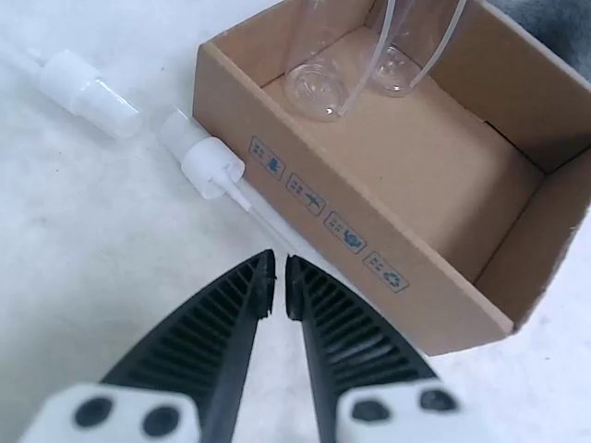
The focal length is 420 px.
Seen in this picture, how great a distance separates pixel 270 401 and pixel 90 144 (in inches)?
5.42

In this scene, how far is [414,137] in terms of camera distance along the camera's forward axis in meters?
0.251

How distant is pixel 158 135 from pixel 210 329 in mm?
131

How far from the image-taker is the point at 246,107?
16.6 centimetres

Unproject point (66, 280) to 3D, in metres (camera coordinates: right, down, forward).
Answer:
(-0.092, 0.023, 0.162)

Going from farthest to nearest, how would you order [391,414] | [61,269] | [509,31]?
[509,31] → [61,269] → [391,414]

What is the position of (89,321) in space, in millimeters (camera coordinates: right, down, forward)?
(-81, 38, 158)

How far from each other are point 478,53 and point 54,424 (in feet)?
0.853

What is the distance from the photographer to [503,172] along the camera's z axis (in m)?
0.258

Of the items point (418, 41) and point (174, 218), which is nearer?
point (174, 218)

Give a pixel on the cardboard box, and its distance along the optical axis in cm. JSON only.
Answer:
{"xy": [306, 193], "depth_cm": 17.2}

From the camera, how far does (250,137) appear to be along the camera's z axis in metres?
0.177

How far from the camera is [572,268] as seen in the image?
24.3 centimetres

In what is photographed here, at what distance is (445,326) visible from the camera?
0.161m

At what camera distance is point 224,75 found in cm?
16.4

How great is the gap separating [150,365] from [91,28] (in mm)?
207

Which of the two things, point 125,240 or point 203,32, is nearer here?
point 125,240

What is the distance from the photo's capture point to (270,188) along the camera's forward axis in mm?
191
